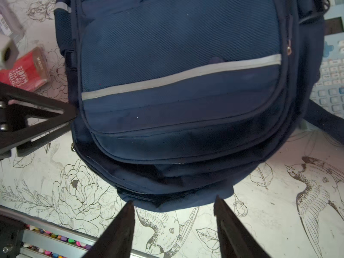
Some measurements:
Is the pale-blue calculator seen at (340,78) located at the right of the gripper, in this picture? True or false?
True.
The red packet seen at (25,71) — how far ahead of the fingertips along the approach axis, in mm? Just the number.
242
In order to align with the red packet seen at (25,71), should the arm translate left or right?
left
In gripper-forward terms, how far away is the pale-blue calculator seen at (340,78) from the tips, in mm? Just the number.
140
